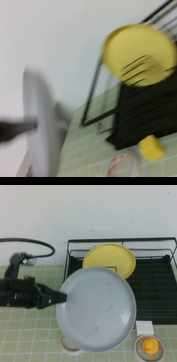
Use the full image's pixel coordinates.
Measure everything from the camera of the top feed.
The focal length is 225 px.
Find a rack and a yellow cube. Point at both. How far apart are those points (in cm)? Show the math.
Rack: pixel (174, 103), depth ≈ 50.4 cm
Yellow cube: pixel (151, 147), depth ≈ 47.6 cm
Difference in the image plane ≈ 10.8 cm
Depth difference = 50.4 − 47.6 = 2.8 cm
Distance = √(difference in the image plane² + depth difference²) = √(10.8² + 2.8²) = 11.2 cm
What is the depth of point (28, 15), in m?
0.700
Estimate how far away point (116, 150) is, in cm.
59.0
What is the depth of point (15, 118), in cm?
115.0
